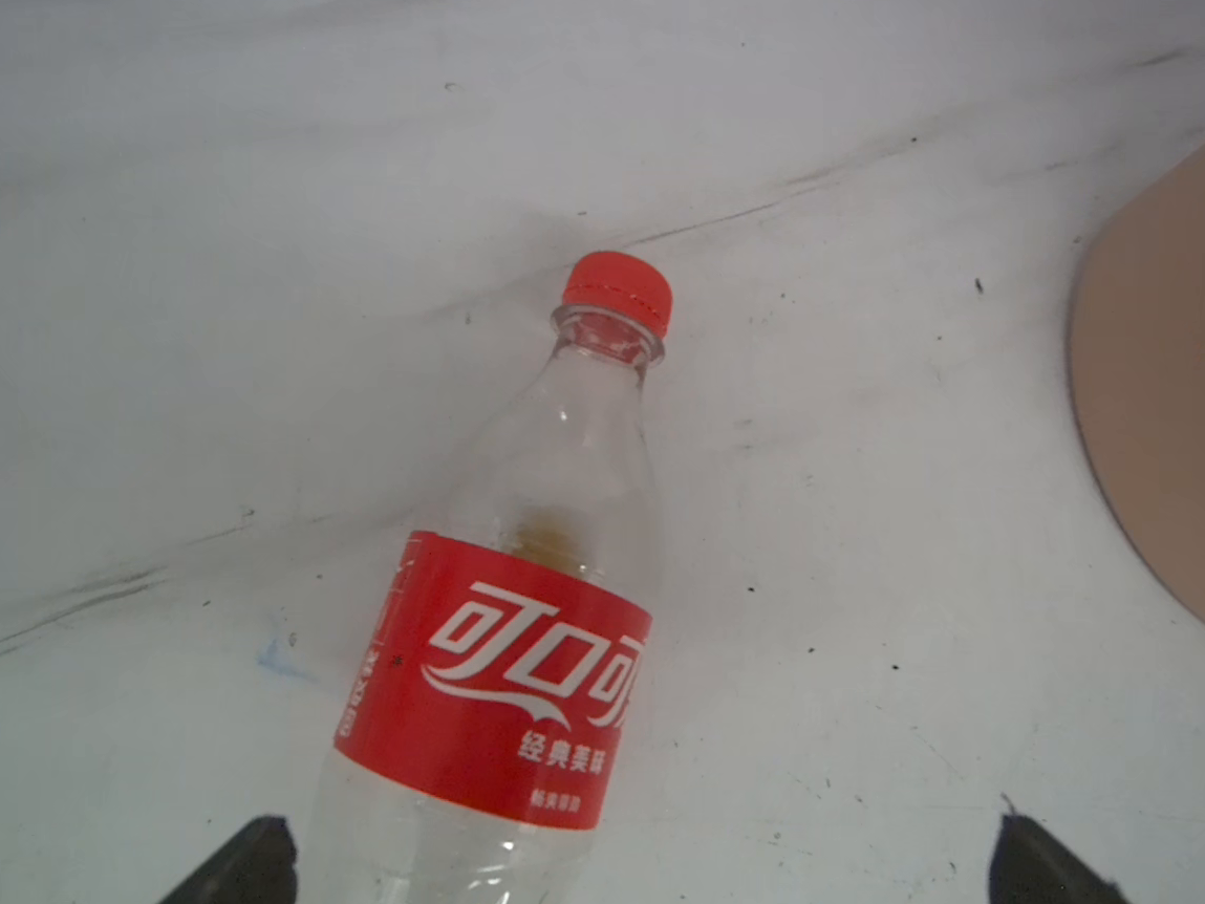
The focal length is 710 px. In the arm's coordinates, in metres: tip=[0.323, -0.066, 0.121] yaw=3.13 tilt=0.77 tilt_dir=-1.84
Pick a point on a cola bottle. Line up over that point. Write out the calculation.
Cola bottle: at (488, 686)
Where the gripper would land: (549, 781)
Offset right in the picture ≈ -0.013 m
Offset up in the picture ≈ 0.017 m
Picture right, in the arm's axes = (cos(yaw), sin(yaw)) = (cos(3.13), sin(3.13)) = (-1.000, 0.012)
Picture up, in the arm's axes = (-sin(yaw), cos(yaw)) = (-0.012, -1.000)
Move = offset right * picture right + offset up * picture up = -0.013 * (-1.000, 0.012) + 0.017 * (-0.012, -1.000) = (0.013, -0.017) m
New position = tip + move = (0.323, -0.066) + (0.013, -0.017) = (0.336, -0.083) m
Distance to move = sqrt(0.013^2 + (-0.017)^2) = 0.021 m
Already lined up (within 0.02 m)? 0.021 >= 0.02, so no
